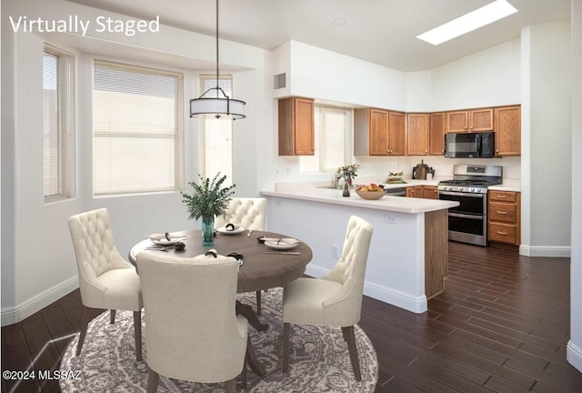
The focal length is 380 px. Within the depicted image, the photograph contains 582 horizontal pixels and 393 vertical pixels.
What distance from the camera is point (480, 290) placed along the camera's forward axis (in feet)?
12.6

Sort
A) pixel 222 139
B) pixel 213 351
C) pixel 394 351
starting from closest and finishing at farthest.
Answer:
pixel 213 351 → pixel 394 351 → pixel 222 139

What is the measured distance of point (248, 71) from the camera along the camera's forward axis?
4.80 m

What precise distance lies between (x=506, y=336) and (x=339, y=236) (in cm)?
176

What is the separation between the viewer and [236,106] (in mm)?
2818

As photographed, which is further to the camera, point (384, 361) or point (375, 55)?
point (375, 55)

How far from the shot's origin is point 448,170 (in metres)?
6.84

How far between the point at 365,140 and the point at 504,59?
2387 mm

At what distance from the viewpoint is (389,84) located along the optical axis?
6254 mm

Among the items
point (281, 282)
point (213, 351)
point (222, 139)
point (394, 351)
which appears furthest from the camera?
point (222, 139)

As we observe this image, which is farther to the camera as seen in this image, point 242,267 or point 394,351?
point 394,351

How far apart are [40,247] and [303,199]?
2.66 m

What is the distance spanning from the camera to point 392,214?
3.49 meters

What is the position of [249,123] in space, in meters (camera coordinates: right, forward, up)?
(-0.53, 4.82, 0.94)

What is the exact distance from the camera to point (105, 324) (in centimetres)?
306

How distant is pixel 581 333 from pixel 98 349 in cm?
319

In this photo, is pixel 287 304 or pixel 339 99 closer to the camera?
pixel 287 304

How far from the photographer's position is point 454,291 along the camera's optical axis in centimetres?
379

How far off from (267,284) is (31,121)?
266 centimetres

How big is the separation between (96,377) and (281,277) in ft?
4.29

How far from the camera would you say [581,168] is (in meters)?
2.36

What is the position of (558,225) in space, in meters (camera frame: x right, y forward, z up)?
(3.61, 5.07, -0.39)

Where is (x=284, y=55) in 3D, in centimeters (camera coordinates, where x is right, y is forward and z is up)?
(-9, 475, 179)
